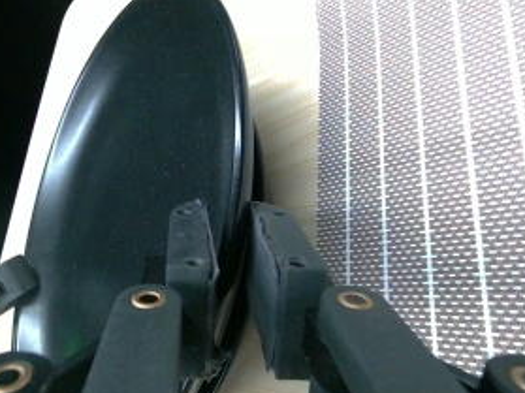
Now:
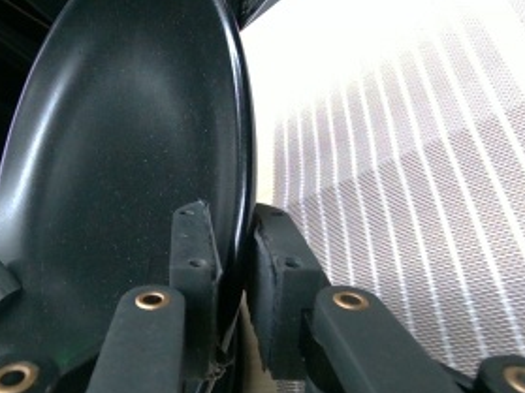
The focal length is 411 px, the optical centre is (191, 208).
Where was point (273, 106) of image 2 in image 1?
out of view
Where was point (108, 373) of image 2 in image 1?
on the gripper
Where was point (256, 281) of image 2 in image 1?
on the gripper
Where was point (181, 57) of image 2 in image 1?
moved
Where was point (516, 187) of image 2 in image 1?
out of view
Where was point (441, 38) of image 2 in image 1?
out of view
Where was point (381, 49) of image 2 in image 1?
out of view
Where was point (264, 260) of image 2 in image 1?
on the gripper
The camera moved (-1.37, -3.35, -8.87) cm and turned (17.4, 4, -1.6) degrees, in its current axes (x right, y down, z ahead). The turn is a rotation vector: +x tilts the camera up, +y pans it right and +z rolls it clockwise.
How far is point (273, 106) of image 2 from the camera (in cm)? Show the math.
Match in image 1: out of view, so can't triangulate
Estimated depth ≈ 35.3 cm
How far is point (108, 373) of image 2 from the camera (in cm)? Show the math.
Match in image 1: it moves with the camera, so can't triangulate
Estimated depth ≈ 5.4 cm
